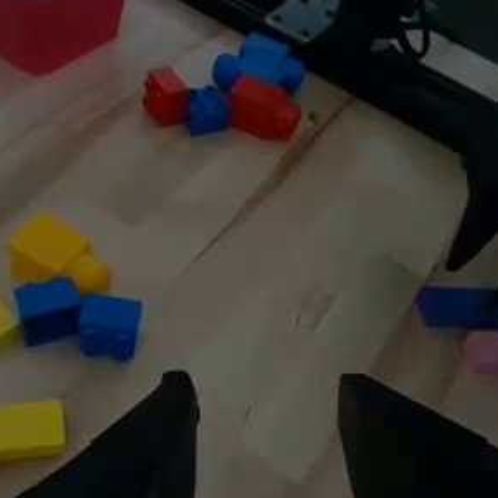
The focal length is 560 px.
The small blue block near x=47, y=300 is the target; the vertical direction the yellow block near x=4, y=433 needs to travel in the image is up.
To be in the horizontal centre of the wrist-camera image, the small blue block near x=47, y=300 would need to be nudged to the right.
